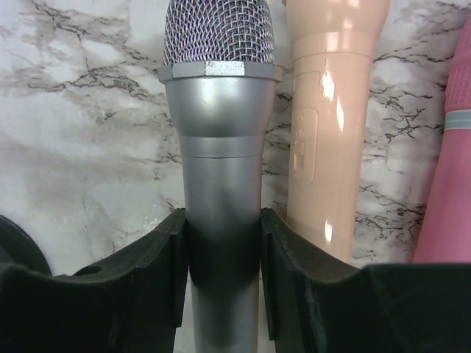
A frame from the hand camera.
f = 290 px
[request] To get the beige microphone located at x=334, y=32 sliding toward the pink microphone located at x=445, y=233, which side of it do I hit, right or left, camera view?
[reply] left
[request] Which image half, right or left, should the arm drop a lid in so it is on the other side from the pink microphone located at x=445, y=233?
[reply] left
[request] If objects were handed over in order from the top of the image to the bottom, which of the pink microphone located at x=445, y=233 or the beige microphone located at x=334, y=32 would be handed over last?
[reply] the pink microphone
[request] A stop to keep the beige microphone located at x=334, y=32 from being shoved away by the gripper should go on which side of the beige microphone located at x=334, y=32, right or left, in the camera's view?
[reply] right
